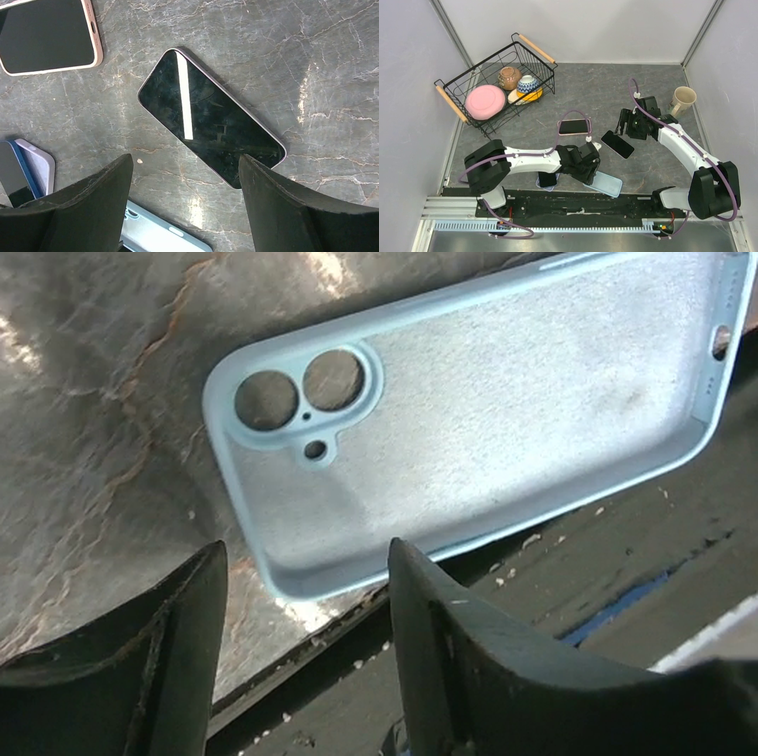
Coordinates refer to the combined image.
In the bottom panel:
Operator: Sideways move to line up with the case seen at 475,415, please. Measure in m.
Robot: With respect to the gripper tips, the lateral displacement of the case seen at 475,415 is 0.048 m right.
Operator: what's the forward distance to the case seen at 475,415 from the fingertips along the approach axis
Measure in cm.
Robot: The along-axis distance from the fingertips to the case seen at 475,415 works out to 3.7 cm.
